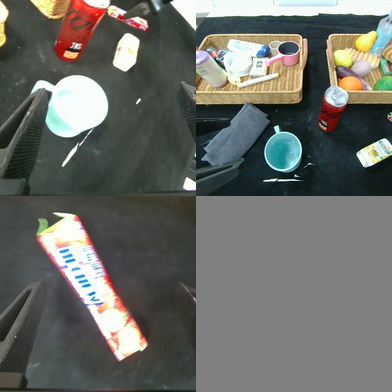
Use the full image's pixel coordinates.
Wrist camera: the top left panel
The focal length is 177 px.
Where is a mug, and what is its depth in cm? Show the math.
Pixel: (75, 106)
Edges: (62, 79), (85, 130)
Size in pixels = sqrt((85 - 62)^2 + (130 - 79)^2) = 56 px
Actual size ≈ 7.7 cm
Depth = focal length * actual size / size in pixels = 177 * 7.7 / 56 = 24.3 cm
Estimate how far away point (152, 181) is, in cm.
35.3
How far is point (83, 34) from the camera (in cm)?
30.2
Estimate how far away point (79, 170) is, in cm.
29.7
